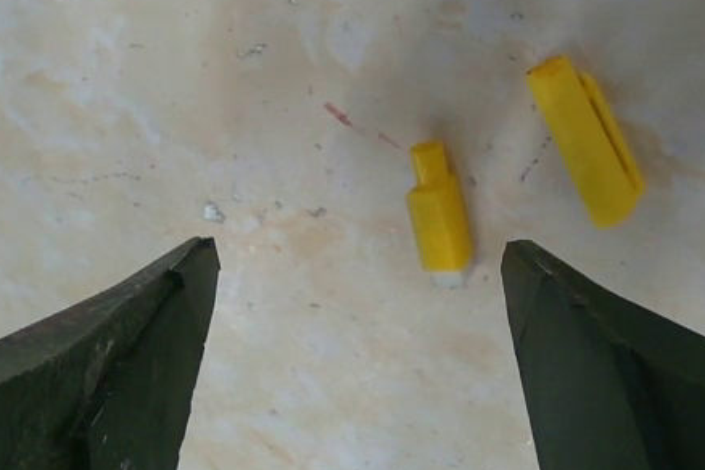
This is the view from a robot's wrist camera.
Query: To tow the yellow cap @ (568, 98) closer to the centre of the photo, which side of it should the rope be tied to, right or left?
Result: left
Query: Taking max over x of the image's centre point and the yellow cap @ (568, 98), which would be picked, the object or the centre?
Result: the object
